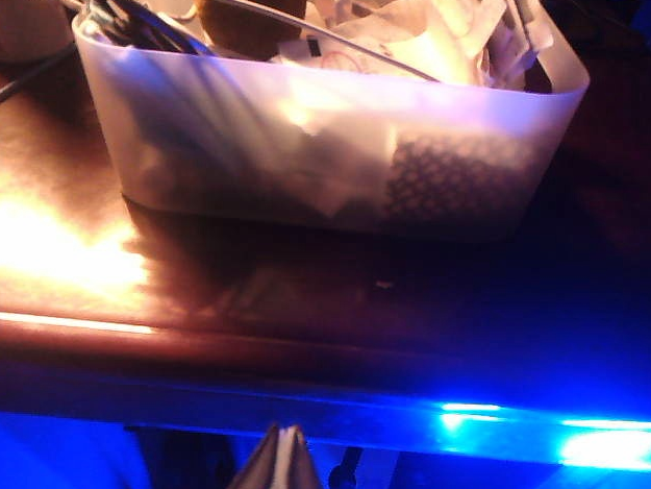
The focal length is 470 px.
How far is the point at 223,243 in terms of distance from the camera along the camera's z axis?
0.233m

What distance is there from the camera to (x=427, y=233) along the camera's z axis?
0.241 metres

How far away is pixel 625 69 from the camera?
416 mm

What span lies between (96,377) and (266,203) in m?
0.106

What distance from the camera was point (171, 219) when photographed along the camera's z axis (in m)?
0.242

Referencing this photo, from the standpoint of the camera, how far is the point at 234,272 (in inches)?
8.70

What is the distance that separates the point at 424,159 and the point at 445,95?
0.030 m

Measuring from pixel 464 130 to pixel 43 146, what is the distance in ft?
0.768

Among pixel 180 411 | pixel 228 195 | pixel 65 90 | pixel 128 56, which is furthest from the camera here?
pixel 65 90

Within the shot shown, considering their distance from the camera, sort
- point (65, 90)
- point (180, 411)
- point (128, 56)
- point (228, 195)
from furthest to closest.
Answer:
point (65, 90) → point (228, 195) → point (180, 411) → point (128, 56)

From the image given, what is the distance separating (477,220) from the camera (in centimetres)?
23.3

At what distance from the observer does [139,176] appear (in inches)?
9.13

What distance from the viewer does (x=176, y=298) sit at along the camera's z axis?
20.9 cm

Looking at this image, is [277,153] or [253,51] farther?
[253,51]

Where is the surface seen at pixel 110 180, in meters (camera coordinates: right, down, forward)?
(-0.116, -0.034, 0.259)

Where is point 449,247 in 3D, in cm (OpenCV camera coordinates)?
(6.4, 0.2, 24.3)

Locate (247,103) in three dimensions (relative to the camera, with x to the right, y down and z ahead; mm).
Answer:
(-32, -58, 197)

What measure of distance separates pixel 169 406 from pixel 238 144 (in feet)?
0.385

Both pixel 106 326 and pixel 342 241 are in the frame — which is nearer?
pixel 106 326

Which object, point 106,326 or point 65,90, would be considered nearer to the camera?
point 106,326

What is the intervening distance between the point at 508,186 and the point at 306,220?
0.323 feet

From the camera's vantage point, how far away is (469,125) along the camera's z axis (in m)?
0.197

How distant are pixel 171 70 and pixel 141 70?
1.2 cm
